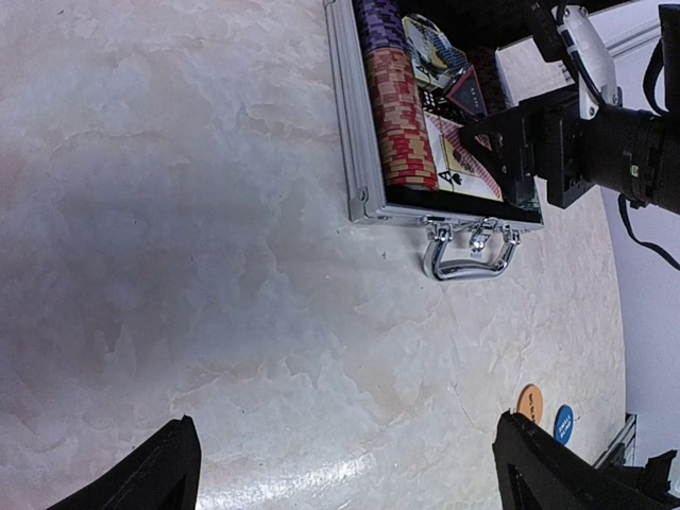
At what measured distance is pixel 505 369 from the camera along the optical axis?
29.9 cm

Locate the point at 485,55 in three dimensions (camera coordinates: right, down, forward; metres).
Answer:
(0.143, -0.199, 0.319)

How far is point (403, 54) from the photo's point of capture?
0.234 m

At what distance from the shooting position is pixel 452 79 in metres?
0.294

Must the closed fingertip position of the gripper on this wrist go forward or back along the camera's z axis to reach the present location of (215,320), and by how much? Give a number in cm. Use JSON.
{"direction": "forward", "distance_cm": 8.4}

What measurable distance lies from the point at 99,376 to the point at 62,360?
0.019m

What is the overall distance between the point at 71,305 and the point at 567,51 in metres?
0.297

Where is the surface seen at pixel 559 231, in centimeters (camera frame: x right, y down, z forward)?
(27.2, -3.1, 41.4)

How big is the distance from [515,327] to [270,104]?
280 mm

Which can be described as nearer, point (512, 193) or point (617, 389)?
point (512, 193)

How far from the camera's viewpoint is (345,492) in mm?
196

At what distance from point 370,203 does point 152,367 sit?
14.8cm

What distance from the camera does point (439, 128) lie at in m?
0.274

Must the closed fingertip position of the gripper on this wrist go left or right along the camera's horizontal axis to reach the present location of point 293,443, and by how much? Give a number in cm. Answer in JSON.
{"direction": "left", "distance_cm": 2.7}

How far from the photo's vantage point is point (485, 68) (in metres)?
0.318

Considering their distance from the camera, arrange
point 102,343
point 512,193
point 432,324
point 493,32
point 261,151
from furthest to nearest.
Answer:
point 493,32
point 432,324
point 512,193
point 261,151
point 102,343

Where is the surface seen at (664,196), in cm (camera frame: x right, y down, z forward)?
(18.7, -3.5, 15.9)

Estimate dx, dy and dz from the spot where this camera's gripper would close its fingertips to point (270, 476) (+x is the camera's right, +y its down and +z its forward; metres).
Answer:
(-0.039, 0.067, 0.081)

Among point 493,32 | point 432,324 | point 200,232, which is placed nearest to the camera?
point 200,232

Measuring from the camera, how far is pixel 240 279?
19.0 centimetres

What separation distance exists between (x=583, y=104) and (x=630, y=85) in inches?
24.33

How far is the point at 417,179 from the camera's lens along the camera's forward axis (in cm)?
21.6

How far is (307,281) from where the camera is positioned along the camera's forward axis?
211 millimetres

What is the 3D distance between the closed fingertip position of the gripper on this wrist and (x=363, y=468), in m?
0.138

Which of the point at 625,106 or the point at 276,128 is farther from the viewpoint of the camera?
the point at 625,106

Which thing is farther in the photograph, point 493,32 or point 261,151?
point 493,32

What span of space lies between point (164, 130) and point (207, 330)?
4.30 inches
